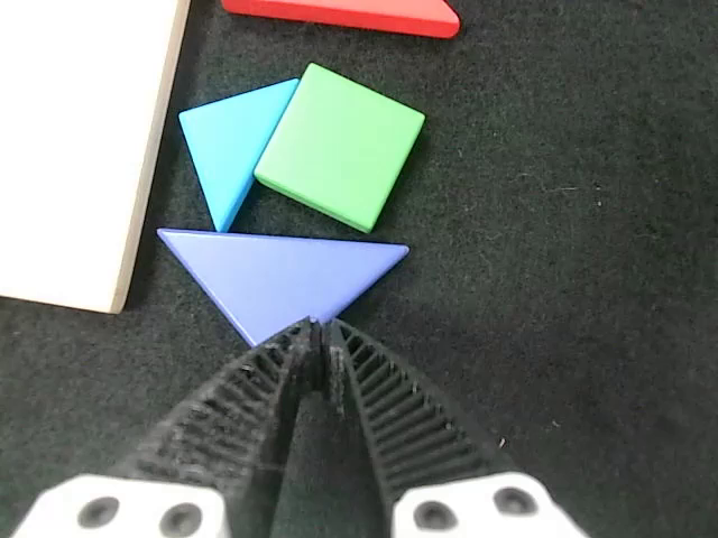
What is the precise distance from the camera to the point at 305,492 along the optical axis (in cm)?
13.4

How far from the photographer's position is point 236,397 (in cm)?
10.0

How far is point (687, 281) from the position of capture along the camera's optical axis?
145 mm

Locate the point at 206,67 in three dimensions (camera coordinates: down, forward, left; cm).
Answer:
(-5.5, 14.5, 4.1)

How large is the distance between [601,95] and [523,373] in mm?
83

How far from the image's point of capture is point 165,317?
13.8 cm

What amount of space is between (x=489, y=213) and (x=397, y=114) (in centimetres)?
3.8

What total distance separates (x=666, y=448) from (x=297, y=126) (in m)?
0.134

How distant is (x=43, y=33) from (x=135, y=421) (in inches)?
4.32

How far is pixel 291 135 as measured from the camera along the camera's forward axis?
0.445ft

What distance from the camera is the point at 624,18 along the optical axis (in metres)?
0.152

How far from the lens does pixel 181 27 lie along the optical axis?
146 mm

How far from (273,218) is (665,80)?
0.399ft

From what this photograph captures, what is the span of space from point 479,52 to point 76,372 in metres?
0.143

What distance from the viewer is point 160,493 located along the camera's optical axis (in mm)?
75

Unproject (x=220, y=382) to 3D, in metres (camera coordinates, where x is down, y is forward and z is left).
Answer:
(0.024, 0.101, 0.026)

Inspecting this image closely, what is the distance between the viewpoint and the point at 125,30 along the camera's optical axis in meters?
0.143

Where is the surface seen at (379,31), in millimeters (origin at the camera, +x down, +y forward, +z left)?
(-67, 149, -8)
